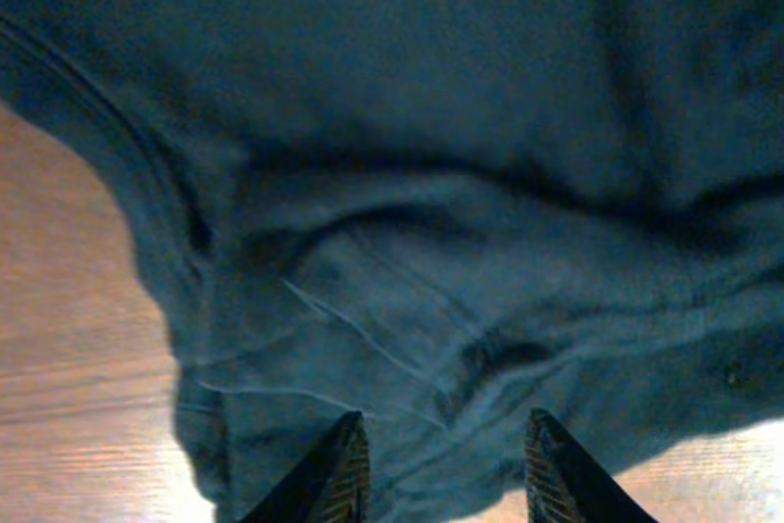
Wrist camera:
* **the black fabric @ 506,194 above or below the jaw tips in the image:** above
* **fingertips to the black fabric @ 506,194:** 7.5 centimeters
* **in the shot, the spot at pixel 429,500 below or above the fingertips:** below
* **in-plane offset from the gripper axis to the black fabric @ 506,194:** 1.7 centimeters right, then 2.4 centimeters up
